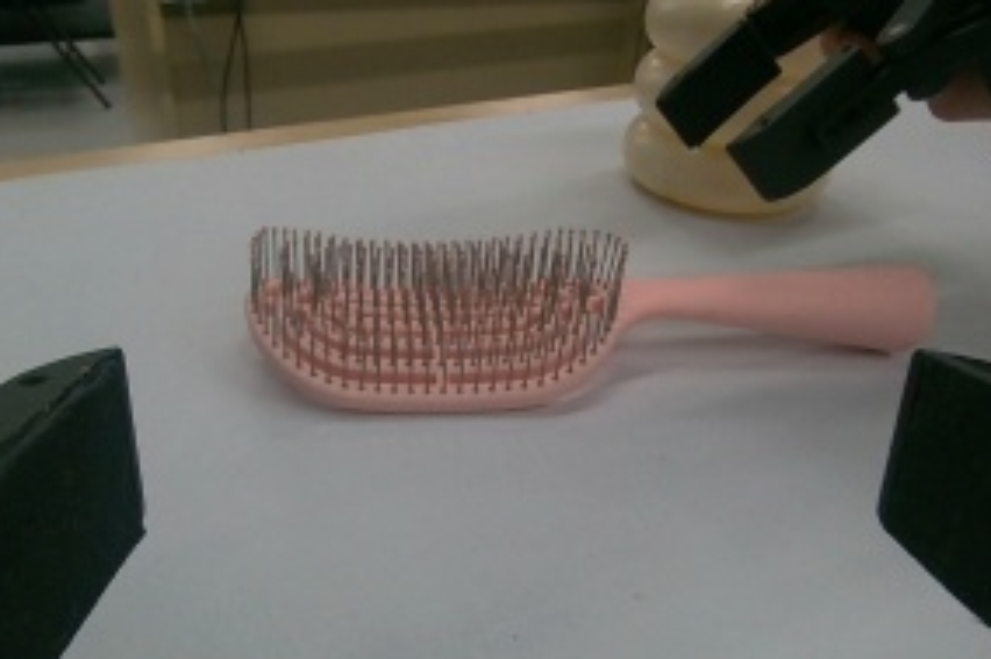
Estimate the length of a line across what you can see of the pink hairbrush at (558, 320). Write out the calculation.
True span ~ 22.4 cm
Opposite edges: (249, 320), (929, 320)
Span in pixels = 929 - 249 = 680 px
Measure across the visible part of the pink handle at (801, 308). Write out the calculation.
True span ~ 10.5 cm
Opposite edges: (619, 308), (933, 308)
Span in pixels = 933 - 619 = 314 px
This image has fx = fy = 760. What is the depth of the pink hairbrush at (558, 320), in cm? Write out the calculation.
Distance from the camera = focal length * true span / span in pixels = 760 * 22.4 / 680 = 25.0 cm
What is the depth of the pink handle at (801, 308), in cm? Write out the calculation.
Distance from the camera = focal length * true span / span in pixels = 760 * 10.5 / 314 = 25.4 cm
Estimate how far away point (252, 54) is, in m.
1.525
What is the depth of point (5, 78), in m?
3.351
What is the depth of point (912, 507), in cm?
9.4
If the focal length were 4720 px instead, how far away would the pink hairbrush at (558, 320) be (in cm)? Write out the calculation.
Distance from the camera = focal length * true span / span in pixels = 4720 * 22.4 / 680 = 155.5 cm
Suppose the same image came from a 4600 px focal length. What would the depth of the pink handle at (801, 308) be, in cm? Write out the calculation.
Distance from the camera = focal length * true span / span in pixels = 4600 * 10.5 / 314 = 153.8 cm
